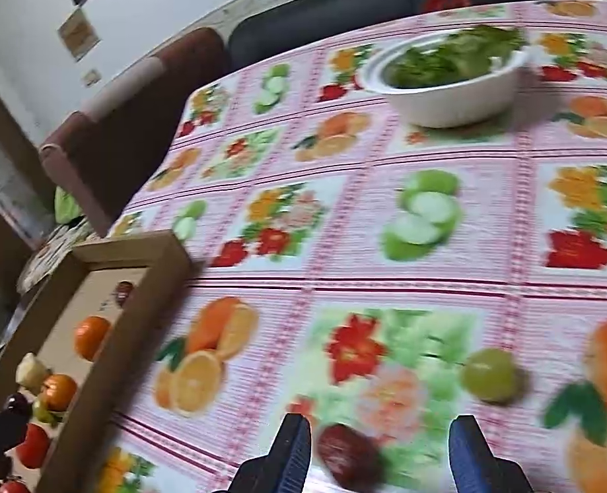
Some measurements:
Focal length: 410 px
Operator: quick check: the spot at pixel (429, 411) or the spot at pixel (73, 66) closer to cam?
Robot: The spot at pixel (429, 411).
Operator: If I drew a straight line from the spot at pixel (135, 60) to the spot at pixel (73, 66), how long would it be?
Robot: Roughly 59.9 cm.
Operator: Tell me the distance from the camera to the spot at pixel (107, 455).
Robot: Roughly 22.6 cm.
